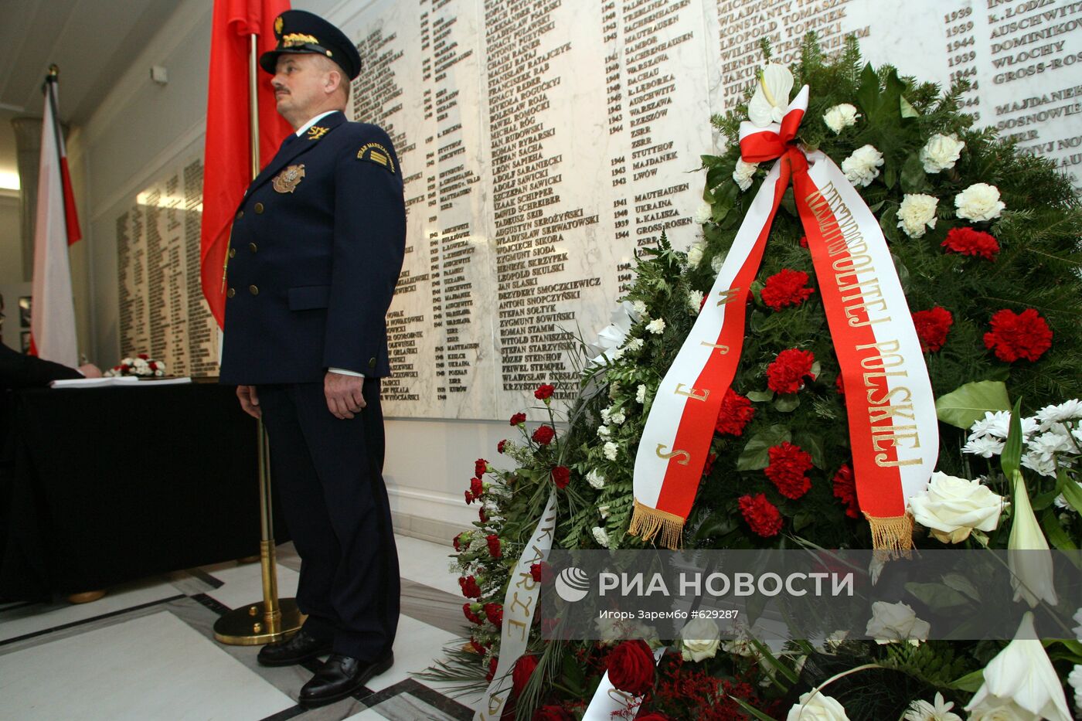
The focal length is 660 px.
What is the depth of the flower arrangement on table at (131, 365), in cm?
399.0
